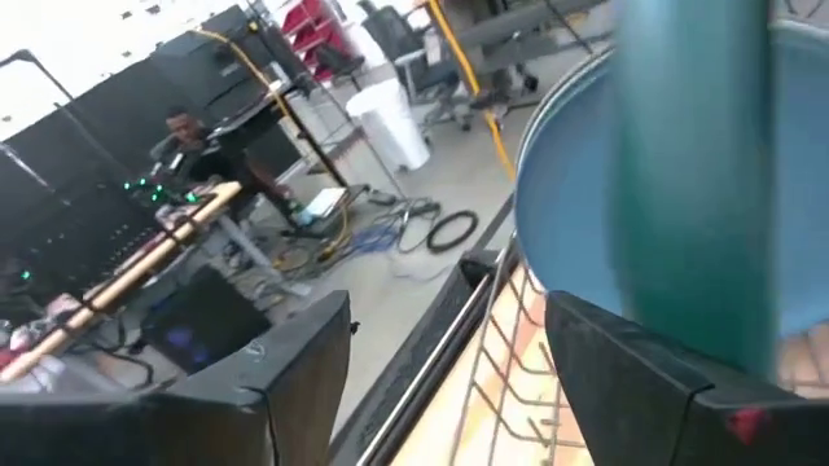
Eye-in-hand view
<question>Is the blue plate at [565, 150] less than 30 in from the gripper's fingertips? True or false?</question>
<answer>True.</answer>
